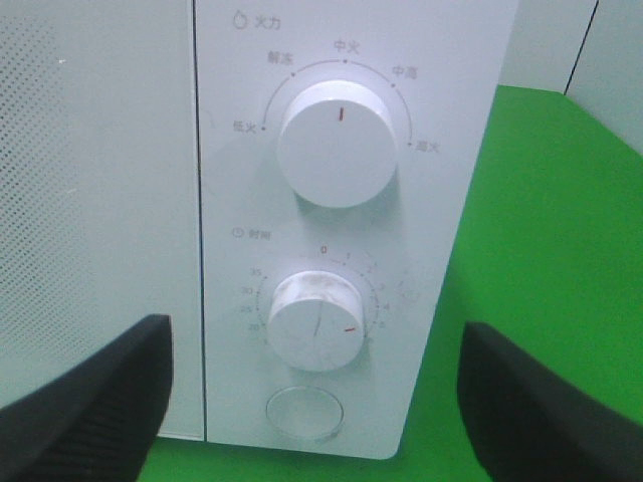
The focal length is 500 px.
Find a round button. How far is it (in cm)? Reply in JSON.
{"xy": [302, 413], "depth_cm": 23.0}
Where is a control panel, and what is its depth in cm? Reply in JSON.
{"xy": [431, 230], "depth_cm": 18.0}
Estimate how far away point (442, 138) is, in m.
0.16
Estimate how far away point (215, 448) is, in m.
0.26
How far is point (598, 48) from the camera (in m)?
0.81
